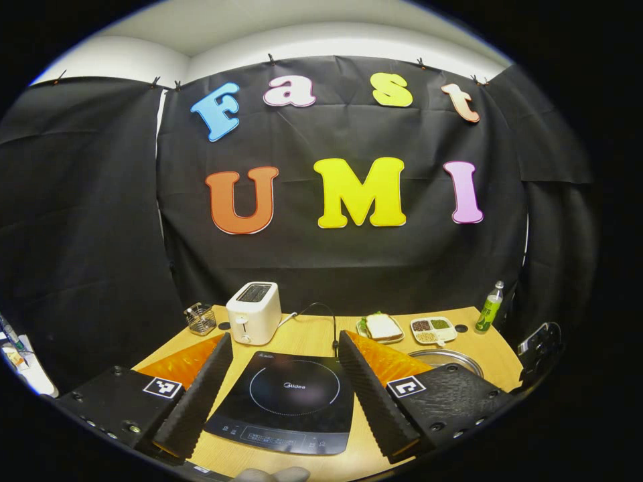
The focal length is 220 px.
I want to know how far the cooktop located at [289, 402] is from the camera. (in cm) It's roughly 31.0 centimeters from the lens.
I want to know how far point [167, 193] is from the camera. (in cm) It's roughly 75.8 centimeters from the lens.
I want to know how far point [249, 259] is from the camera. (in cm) It's roughly 81.5 centimeters from the lens.
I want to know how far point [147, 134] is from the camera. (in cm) It's roughly 59.0 centimeters from the lens.
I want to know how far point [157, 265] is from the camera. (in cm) It's roughly 70.3 centimeters from the lens.
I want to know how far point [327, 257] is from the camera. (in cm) It's roughly 81.8 centimeters from the lens.
